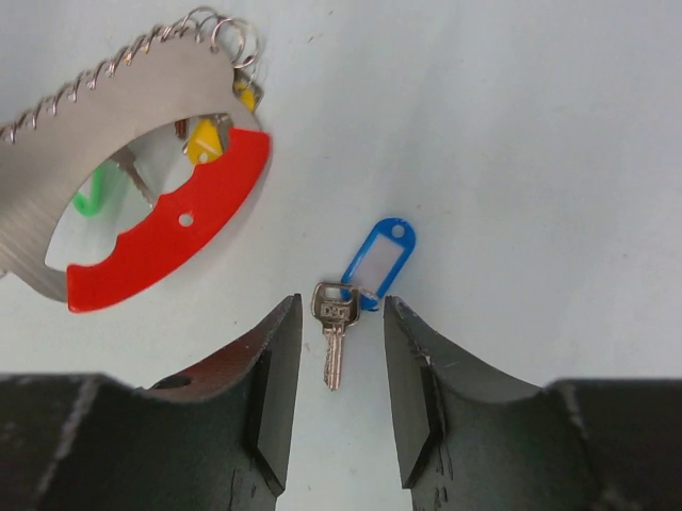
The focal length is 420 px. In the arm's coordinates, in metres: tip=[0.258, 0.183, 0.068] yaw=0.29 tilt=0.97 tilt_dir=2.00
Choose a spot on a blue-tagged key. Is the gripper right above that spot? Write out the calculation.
Blue-tagged key: at (379, 260)
Where the gripper would land: (365, 300)
Gap right in the image ≈ 0.008 m
Gap up in the image ≈ 0.019 m
Image right, in the arm's axes = (cos(yaw), sin(yaw)) = (cos(0.29), sin(0.29)) = (0.958, 0.286)
Image up, in the arm's axes = (-sin(yaw), cos(yaw)) = (-0.286, 0.958)
Move = gap right × image right + gap up × image up = 0.008 × (0.958, 0.286) + 0.019 × (-0.286, 0.958) = (0.002, 0.020) m
Goal = tip + move = (0.258, 0.183) + (0.002, 0.020) = (0.260, 0.203) m
Distance to move = √(0.002² + 0.020²) = 0.02010 m
Lined up (within 0.02 m)? 0.02010 ≥ 0.02, so no
